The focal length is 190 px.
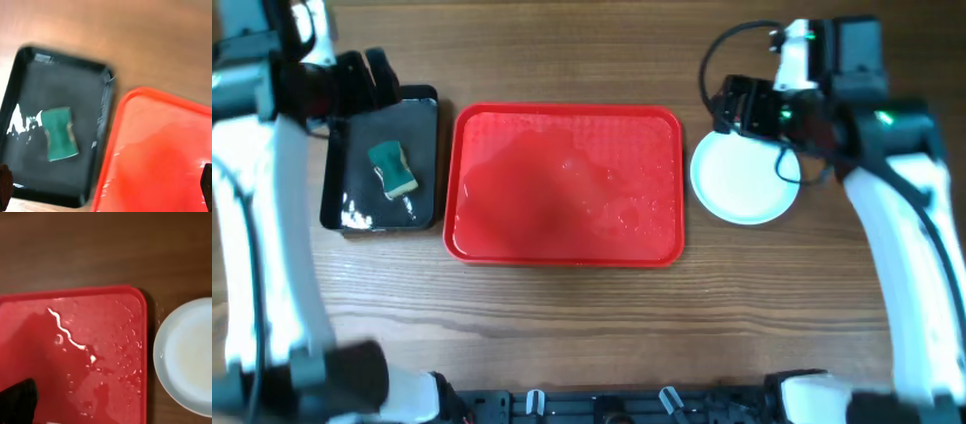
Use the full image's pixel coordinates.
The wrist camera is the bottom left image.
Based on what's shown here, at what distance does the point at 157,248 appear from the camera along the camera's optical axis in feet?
1.24

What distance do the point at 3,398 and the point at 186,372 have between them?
1.000 ft

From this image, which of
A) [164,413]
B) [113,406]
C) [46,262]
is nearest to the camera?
[164,413]

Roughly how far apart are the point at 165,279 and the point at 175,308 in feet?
0.20

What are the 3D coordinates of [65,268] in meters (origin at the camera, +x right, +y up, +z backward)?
(-0.092, 0.116, -0.459)

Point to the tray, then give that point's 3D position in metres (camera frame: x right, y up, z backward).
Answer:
(65, 353), at (-0.084, -0.076, -0.419)

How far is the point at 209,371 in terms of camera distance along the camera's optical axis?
11.87 inches

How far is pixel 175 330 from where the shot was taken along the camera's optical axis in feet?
1.07

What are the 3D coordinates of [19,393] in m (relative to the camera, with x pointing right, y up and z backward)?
(-0.036, -0.032, -0.085)

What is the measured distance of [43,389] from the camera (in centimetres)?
42.6

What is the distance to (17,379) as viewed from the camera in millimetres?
458

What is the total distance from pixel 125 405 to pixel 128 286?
0.22 meters

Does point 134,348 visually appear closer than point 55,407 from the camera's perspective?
Yes

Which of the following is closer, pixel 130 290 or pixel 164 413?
pixel 164 413

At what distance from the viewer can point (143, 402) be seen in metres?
0.33

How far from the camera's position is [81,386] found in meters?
0.39

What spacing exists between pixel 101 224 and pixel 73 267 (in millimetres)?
118

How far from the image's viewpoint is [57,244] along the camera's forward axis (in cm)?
48.1
